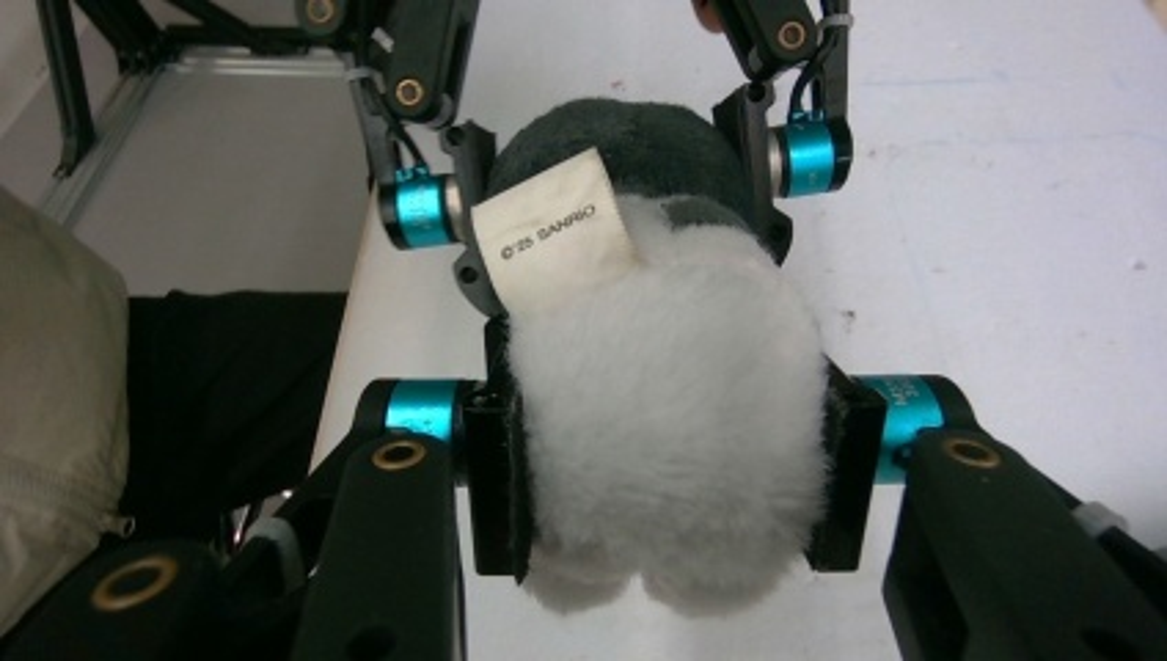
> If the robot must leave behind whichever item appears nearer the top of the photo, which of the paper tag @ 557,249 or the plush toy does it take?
the plush toy
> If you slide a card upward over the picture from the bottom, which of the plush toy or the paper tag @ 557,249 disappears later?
the paper tag
